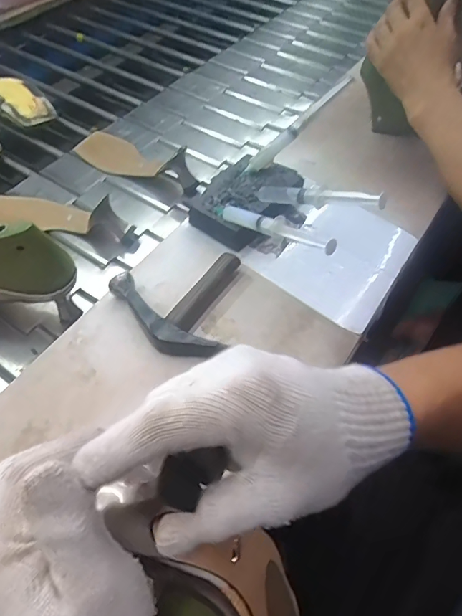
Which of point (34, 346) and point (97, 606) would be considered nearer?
point (97, 606)

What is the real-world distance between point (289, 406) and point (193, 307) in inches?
9.73

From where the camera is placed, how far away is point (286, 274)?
483 millimetres

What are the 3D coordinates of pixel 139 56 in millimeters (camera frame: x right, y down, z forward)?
(-194, -532, 930)

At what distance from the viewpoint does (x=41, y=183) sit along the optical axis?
2.196ft

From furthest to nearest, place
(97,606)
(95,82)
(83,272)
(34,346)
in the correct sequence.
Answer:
(95,82), (83,272), (34,346), (97,606)

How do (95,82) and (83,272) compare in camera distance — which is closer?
(83,272)

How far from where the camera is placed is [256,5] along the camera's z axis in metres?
1.109

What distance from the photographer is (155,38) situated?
99.4cm

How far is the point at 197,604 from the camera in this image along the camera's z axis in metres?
0.263

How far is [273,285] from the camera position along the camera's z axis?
475mm

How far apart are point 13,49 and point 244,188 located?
0.769 metres

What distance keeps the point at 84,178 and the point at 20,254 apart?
11.57 inches

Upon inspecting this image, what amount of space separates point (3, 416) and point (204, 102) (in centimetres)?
66.6

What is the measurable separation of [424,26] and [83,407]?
582mm

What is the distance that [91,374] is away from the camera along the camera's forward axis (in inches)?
16.04

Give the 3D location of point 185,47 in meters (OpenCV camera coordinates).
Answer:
(-0.098, -0.569, 0.962)

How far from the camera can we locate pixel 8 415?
1.271 feet

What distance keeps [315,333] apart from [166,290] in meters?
0.166

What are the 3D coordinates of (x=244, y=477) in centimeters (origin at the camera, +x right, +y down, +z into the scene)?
(0.7, 8.5, 21.3)

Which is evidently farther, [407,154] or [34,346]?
[407,154]

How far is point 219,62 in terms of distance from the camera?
0.915 meters

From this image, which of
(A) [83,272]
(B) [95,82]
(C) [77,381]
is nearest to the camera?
(C) [77,381]
